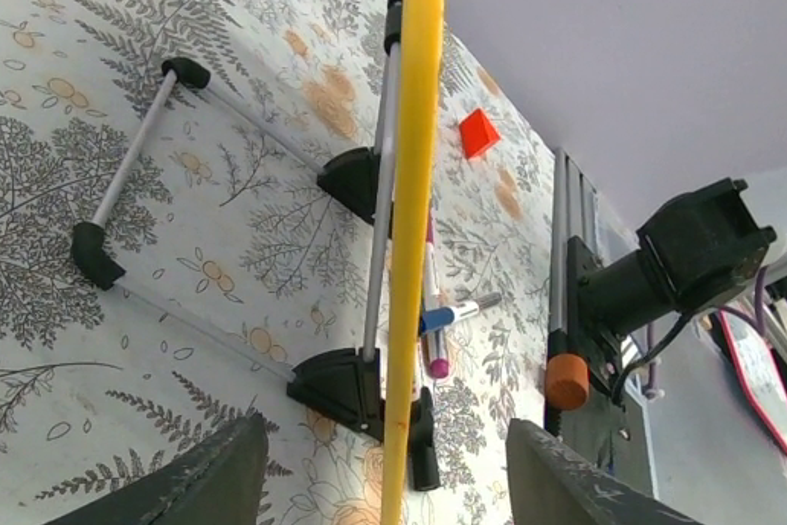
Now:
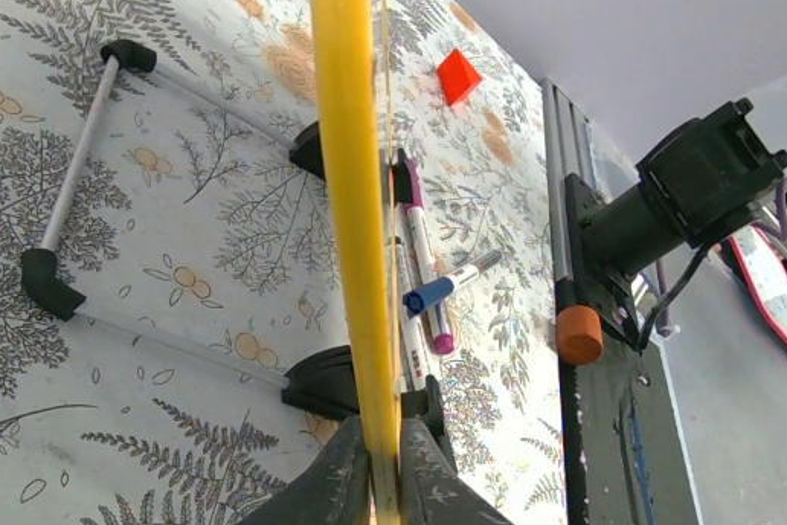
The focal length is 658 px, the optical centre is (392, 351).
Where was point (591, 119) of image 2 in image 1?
[598, 190]
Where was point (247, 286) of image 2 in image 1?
[267, 287]
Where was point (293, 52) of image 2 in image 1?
[330, 90]
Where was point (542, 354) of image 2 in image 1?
[530, 395]
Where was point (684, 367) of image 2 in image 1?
[664, 429]
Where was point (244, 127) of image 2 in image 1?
[279, 148]
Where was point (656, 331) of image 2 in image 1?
[639, 391]
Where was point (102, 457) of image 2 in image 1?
[122, 413]
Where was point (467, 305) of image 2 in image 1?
[464, 339]
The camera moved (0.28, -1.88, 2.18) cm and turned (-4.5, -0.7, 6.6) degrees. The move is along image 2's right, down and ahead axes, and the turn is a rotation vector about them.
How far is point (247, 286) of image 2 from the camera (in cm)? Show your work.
In image 1: (267, 287)
Lens distortion: small
Corrected for the turn = (267, 287) rotated by (4.5, 0.7, -6.6) degrees = (265, 249)
Parallax in y = 249 − 286 = -37 px
Pixels from centre = 249 − 351 = -102 px
Depth = (focal length × move down − pixels from centre × move ahead) ÷ parallax = (658 × (-1.88) − (-102) × 2.18) ÷ (-37) = (-1237.04 − (-222.36)) ÷ (-37) = -1014.68 ÷ (-37) = 27.4 cm
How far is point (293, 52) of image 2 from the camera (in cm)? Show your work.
In image 1: (330, 90)
Lens distortion: small
Corrected for the turn = (330, 90) rotated by (4.5, 0.7, -6.6) degrees = (302, 38)
Parallax in y = 38 − 52 = -14 px
Pixels from centre = 38 − 351 = -313 px
Depth = (focal length × move down − pixels from centre × move ahead) ÷ parallax = (658 × (-1.88) − (-313) × 2.18) ÷ (-14) = (-1237.04 − (-682.34)) ÷ (-14) = -554.7 ÷ (-14) = 39.6 cm
